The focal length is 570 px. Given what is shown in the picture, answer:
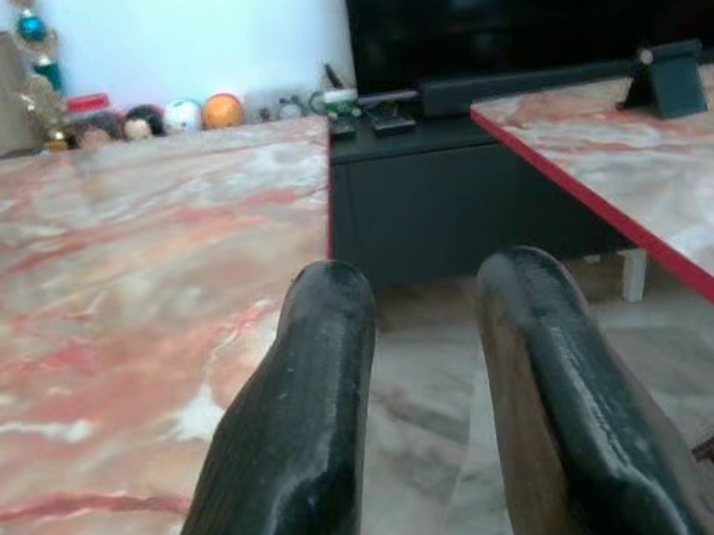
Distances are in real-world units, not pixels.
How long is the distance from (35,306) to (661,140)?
0.59 m

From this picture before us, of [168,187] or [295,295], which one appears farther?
[168,187]

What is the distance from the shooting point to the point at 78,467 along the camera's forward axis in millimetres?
270

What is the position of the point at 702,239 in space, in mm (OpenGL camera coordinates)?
(235, 19, -372)

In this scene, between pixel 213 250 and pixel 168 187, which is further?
pixel 168 187

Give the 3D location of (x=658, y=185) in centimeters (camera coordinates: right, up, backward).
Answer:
(25.5, 7.0, -46.4)

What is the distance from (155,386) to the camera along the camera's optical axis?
318mm

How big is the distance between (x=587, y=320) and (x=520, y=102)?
0.79 metres

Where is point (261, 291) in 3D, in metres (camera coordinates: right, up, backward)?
(-0.065, -0.017, -0.399)

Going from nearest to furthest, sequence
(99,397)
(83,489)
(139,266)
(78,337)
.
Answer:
(83,489) → (99,397) → (78,337) → (139,266)

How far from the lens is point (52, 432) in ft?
0.97

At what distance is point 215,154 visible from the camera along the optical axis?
763mm

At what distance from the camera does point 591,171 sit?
1.694 feet

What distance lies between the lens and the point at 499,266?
0.313 feet

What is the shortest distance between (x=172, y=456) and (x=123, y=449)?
2.7cm

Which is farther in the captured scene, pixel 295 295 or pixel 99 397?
pixel 99 397

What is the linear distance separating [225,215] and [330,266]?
0.46 meters

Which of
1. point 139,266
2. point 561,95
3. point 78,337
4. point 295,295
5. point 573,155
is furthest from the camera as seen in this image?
point 561,95

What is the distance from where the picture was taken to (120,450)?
27.6 centimetres

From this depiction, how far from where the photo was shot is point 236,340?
34.8 centimetres

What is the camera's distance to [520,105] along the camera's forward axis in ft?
2.60

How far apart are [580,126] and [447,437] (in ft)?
2.63

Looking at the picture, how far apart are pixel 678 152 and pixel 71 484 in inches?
21.64
